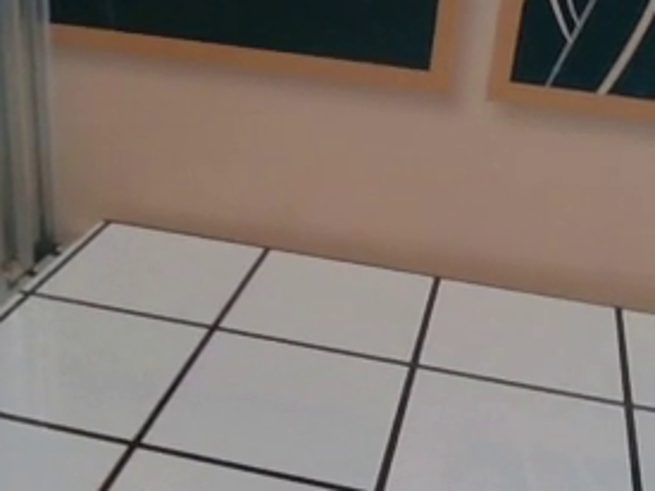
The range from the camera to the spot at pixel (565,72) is 48.7 cm.
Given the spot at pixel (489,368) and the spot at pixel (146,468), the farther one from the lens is the spot at pixel (489,368).
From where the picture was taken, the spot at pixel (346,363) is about 44.3 cm away.
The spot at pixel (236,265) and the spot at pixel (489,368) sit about 15.6 cm from each other.
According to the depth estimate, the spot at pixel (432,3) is 48.6 cm from the camera.
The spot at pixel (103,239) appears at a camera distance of 54.2 cm.
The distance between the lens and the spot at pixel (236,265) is 52.6 cm.
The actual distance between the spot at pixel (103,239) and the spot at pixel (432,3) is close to 22.4 cm.
